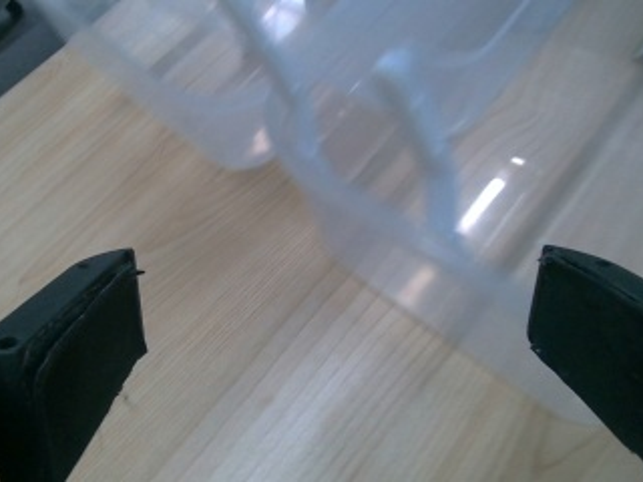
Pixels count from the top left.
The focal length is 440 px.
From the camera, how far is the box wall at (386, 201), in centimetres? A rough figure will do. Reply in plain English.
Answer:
I'd say 26 cm.
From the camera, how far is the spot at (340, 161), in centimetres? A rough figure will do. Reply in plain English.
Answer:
I'd say 28 cm.
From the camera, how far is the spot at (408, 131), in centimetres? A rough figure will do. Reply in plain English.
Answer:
I'd say 28 cm.
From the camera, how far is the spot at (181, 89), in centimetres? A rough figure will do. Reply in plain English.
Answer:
I'd say 33 cm.
